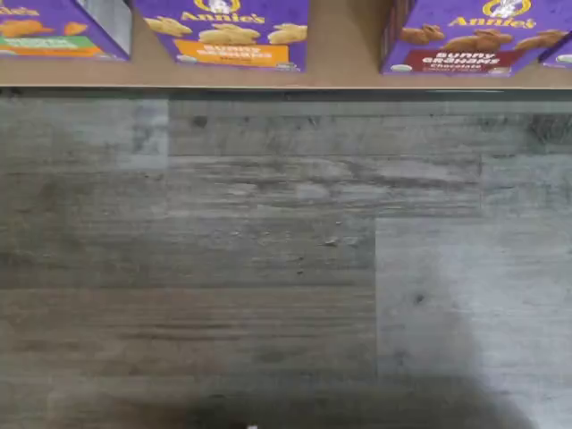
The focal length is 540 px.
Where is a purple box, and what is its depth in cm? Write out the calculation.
Location: (243, 33)
Endpoints: (157, 35), (307, 35)
Size in pixels = 307 − 157 = 150 px
Real size ≈ 13.5 cm
Depth = focal length × real size ÷ size in pixels = 540 × 13.5 ÷ 150 = 48.6 cm
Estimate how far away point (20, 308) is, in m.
0.640
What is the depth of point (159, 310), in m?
0.640
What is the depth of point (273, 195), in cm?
64.3
